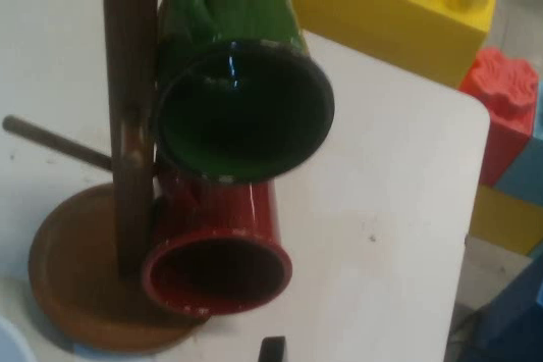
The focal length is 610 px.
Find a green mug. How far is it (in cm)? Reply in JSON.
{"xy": [243, 111], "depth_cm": 36.1}
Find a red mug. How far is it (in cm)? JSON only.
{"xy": [217, 260], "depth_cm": 47.6}
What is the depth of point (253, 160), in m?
0.340
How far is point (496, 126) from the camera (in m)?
1.057
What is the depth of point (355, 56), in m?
0.687
